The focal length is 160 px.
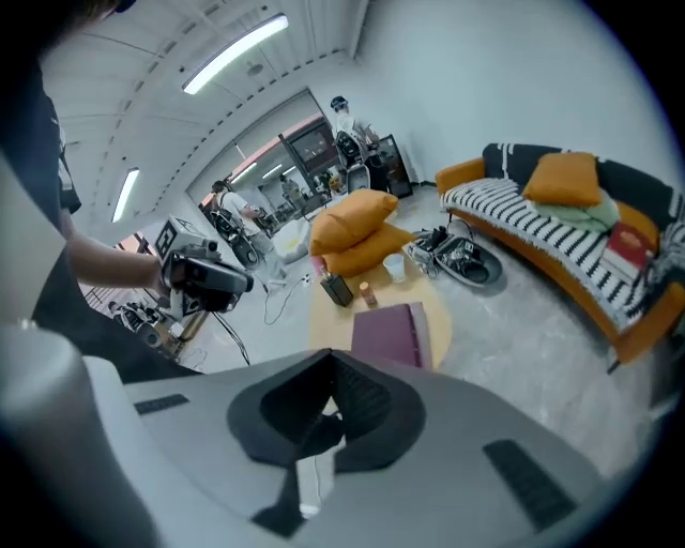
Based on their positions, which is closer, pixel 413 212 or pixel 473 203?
pixel 473 203

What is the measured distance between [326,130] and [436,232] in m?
3.03

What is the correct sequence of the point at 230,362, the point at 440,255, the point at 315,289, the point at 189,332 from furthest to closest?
the point at 189,332 > the point at 230,362 > the point at 440,255 > the point at 315,289

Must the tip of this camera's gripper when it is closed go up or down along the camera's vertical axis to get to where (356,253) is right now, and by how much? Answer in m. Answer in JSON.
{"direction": "up", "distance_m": 0.144}

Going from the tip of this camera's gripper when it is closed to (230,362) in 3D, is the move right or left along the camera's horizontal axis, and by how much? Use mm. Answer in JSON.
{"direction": "left", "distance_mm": 1170}

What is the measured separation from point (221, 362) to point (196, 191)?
12.921 ft

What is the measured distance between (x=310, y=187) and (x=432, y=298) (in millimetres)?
3412

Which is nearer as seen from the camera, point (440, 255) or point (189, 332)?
point (440, 255)

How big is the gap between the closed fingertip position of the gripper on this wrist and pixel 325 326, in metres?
0.53

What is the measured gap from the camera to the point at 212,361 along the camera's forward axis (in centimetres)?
168.0

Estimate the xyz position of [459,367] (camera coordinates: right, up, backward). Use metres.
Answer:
(0.602, -0.449, -0.598)

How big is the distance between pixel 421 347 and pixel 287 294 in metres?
1.78

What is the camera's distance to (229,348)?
67.70 inches

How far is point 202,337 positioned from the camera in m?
2.35

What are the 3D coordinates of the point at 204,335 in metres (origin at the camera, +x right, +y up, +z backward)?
(-2.360, -1.115, -2.376)

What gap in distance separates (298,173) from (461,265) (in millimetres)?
3406

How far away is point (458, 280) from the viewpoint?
0.94 metres

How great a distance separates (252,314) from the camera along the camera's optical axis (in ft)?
6.68

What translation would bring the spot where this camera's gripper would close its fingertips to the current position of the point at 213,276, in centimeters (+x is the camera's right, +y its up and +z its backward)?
(-16.8, 5.0, -9.5)

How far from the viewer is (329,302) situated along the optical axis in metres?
0.72

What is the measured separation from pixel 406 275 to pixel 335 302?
30.4 cm

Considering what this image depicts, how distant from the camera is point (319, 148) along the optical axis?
108.19 inches

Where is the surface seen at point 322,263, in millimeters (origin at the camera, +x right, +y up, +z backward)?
(-67, 60, -905)

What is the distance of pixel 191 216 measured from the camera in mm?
2982

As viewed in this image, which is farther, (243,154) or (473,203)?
(243,154)

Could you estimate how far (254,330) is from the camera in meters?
1.72

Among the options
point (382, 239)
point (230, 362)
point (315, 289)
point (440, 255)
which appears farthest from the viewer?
point (230, 362)
